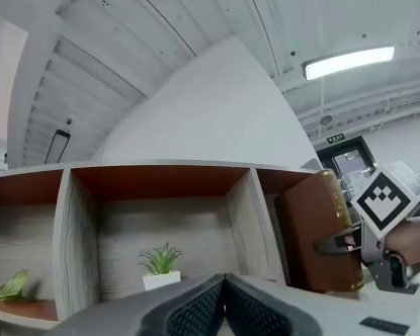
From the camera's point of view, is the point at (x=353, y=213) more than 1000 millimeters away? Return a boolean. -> True
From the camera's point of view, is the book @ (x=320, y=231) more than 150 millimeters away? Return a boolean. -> True
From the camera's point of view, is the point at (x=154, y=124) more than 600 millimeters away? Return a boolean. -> True
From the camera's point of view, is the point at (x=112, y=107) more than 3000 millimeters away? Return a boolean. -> False
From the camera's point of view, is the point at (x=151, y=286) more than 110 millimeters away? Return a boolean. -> True
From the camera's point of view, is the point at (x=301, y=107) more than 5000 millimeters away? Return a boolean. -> False
